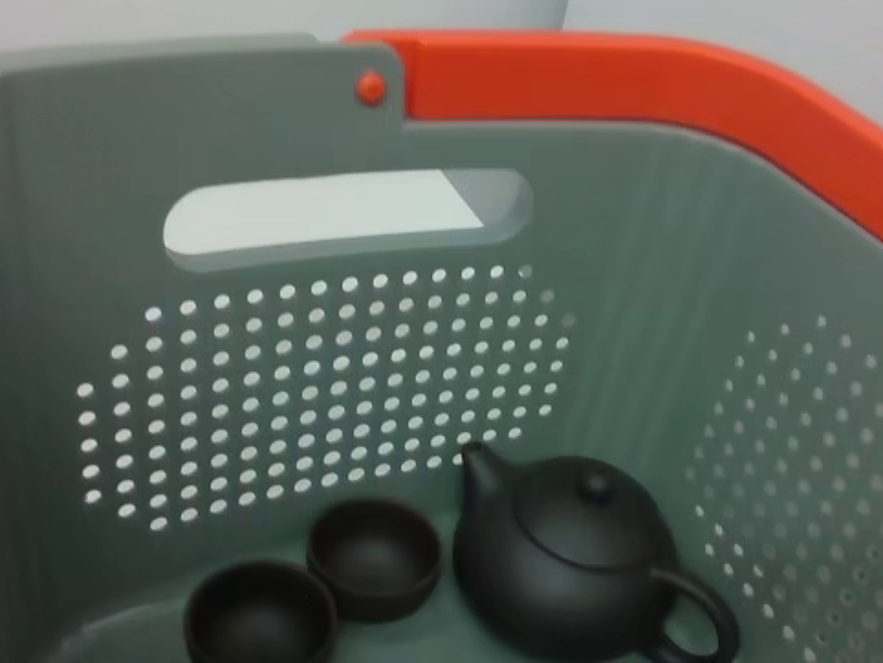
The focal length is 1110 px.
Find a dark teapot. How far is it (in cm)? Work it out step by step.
Location: (566, 559)
Endpoints: (588, 661), (610, 466)
Size in pixels = √((610 - 588)² + (661 - 466)²) = 196 px
True size ≈ 7.0 cm
Distance from the camera = focal length × true size / size in pixels = 1110 × 7.0 / 196 = 39.6 cm
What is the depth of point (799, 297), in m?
0.347
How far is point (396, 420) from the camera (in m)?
0.388
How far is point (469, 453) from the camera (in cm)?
40.7
